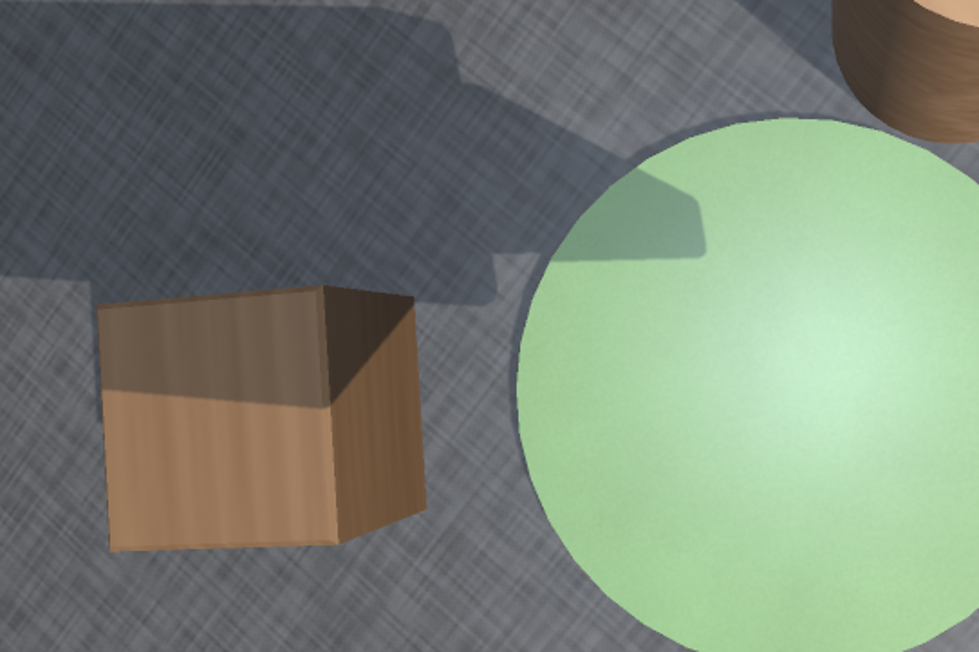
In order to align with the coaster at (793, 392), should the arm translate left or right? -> Right
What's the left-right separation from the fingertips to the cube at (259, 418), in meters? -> 0.037 m to the left
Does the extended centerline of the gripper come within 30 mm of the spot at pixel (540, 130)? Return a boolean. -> True
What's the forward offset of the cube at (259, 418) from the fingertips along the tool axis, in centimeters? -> Roughly 6.0 cm
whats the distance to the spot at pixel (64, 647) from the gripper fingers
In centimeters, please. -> Roughly 15.3 cm
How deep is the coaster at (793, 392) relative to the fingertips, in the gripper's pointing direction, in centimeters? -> Roughly 7.5 cm
